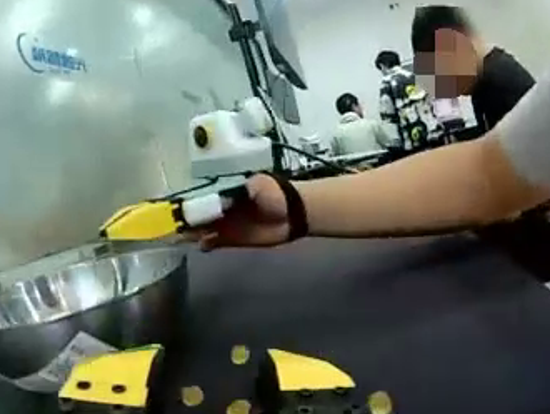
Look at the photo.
When you look at this photo, can you tell me which of the two, the bowl near 74,314 or the dark worktop near 459,351, is positioned farther away from the camera that took it?
(A) the bowl (B) the dark worktop
-> (B)
i need the depth for the surface at 50,82
(A) 26.8 inches (B) 51.7 inches
-> (A)
Along the viewing direction, how far away is the surface at 110,92?
(A) 92.8 inches (B) 23.5 inches (C) 58.7 inches (D) 37.1 inches
-> (D)
Judging from the image, how far is the dark worktop near 459,351 from the bowl near 74,314?
(A) 20.7 inches (B) 9.8 inches (C) 43.8 inches (D) 4.7 inches
-> (B)
distance camera the surface at 397,359
(A) 14.1 inches (B) 8.8 inches
-> (B)
